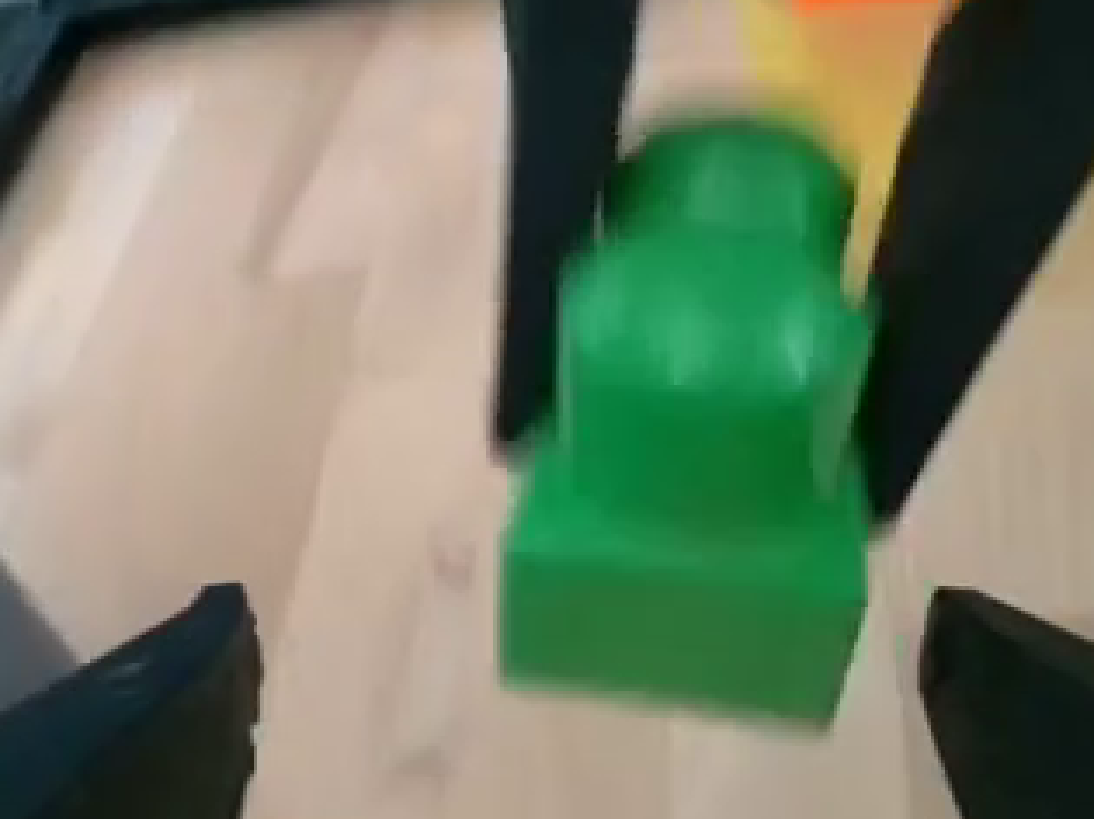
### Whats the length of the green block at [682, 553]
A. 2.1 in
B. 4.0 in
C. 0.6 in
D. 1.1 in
A.

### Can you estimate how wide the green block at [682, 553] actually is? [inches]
0.9 in.

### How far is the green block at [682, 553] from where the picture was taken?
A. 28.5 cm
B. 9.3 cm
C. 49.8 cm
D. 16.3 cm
B.

